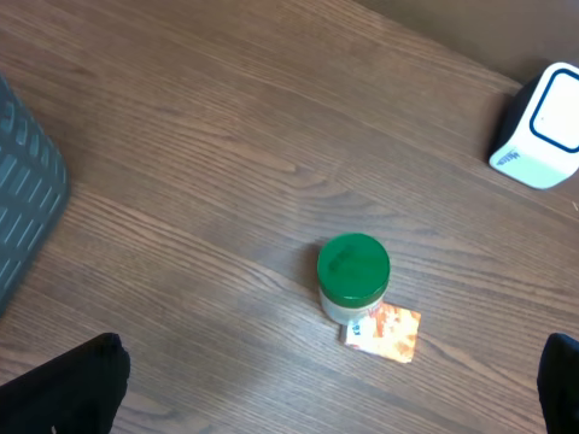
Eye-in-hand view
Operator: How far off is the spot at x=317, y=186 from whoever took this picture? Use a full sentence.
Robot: In this image, the depth of the spot at x=317, y=186 is roughly 45.7 cm.
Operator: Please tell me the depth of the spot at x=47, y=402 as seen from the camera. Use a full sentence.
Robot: As far as I can tell, the spot at x=47, y=402 is 7.0 cm from the camera.
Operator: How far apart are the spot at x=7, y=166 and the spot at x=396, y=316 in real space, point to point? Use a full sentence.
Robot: The distance separating the spot at x=7, y=166 and the spot at x=396, y=316 is roughly 35.9 cm.
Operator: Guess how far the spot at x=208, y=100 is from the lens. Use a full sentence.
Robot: In this image, the depth of the spot at x=208, y=100 is roughly 46.8 cm.
